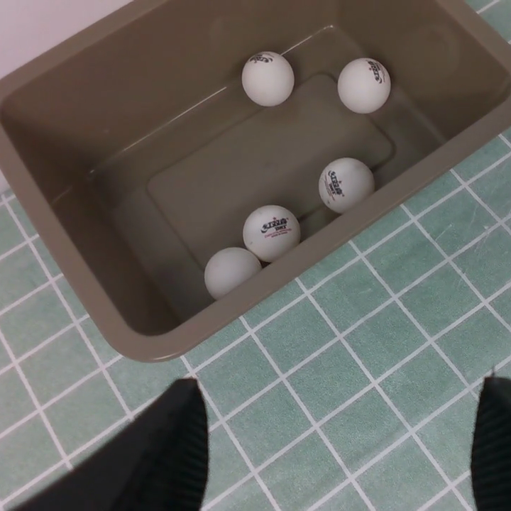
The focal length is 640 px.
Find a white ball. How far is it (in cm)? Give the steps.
Position in the image: (267, 77)
Edge pixels: (267, 52), (267, 106)
Span in the image = 106 - 52 = 54 px
Real span ≈ 3.9 cm
Distance = focal length * real span / span in the image = 640 * 3.9 / 54 = 46.2 cm
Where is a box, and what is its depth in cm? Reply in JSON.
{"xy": [140, 153], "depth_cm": 49.7}
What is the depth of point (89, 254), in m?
0.382
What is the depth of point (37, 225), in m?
0.376
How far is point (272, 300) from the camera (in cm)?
44.9
